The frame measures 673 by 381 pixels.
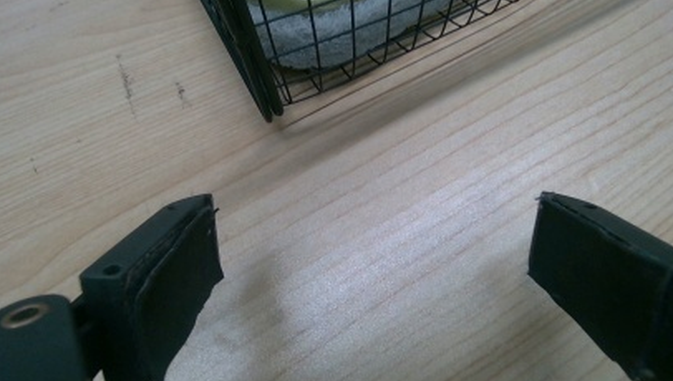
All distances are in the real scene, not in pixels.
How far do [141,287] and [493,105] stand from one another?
132mm

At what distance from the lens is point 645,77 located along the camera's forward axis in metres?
0.139

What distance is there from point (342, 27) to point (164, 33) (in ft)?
0.317

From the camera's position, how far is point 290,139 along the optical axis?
140mm

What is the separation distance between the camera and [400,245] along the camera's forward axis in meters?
0.119

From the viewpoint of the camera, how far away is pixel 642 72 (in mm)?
140

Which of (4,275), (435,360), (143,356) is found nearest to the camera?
(143,356)

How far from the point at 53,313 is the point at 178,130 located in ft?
0.338

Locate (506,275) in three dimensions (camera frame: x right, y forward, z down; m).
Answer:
(0.053, 0.112, 0.027)

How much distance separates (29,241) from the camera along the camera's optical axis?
13.0 centimetres

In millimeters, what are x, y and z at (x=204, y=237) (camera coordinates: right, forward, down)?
(-31, 84, 11)

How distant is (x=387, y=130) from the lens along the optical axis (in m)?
0.139

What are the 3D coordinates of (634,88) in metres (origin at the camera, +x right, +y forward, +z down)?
(0.114, 0.137, -0.039)

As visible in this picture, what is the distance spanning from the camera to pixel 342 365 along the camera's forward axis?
105 mm

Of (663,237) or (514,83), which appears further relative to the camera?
(514,83)

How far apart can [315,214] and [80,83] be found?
0.128m

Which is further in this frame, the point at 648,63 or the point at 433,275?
the point at 648,63

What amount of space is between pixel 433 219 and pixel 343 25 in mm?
75

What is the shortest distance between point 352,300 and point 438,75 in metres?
0.097

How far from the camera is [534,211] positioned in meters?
0.120

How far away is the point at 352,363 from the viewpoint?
0.105 m

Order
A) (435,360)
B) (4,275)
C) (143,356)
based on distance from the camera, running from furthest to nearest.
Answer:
(4,275) > (435,360) > (143,356)

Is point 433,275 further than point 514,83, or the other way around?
point 514,83
